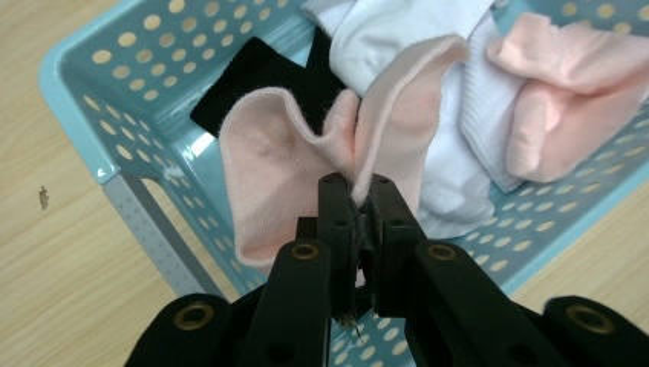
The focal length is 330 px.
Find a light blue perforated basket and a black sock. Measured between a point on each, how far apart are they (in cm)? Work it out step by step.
Light blue perforated basket: pixel (84, 98), depth ≈ 15.6 cm
Black sock: pixel (260, 72), depth ≈ 22.2 cm
Offset across the image ≈ 7.9 cm
Depth offset = 22.2 − 15.6 = 6.6 cm
Straight-line distance = √(offset across the image² + depth offset²) = √(7.9² + 6.6²) = 10.3 cm
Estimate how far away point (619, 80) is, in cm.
19.7
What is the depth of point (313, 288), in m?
0.061
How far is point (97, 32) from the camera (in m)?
0.151
